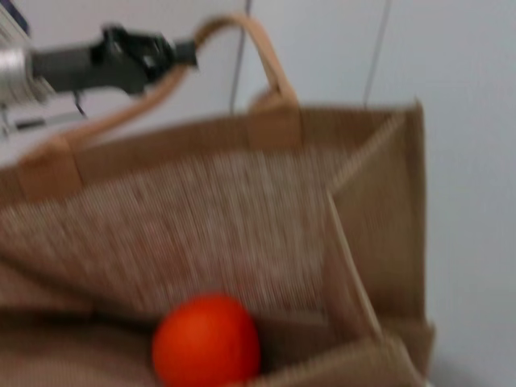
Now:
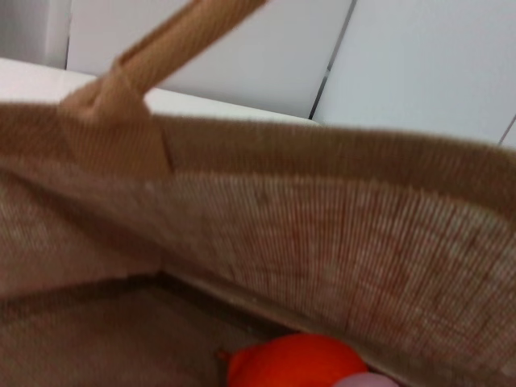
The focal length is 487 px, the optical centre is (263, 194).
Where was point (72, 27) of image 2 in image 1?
out of view
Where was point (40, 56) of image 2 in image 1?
out of view
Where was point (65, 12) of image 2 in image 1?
out of view
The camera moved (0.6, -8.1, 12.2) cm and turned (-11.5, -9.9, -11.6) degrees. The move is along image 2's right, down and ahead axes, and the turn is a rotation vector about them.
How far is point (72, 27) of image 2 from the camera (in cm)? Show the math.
Match in image 1: out of view, so can't triangulate
Depth: about 66.9 cm
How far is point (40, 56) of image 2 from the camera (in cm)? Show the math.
Match in image 1: out of view, so can't triangulate
Depth: about 68.5 cm
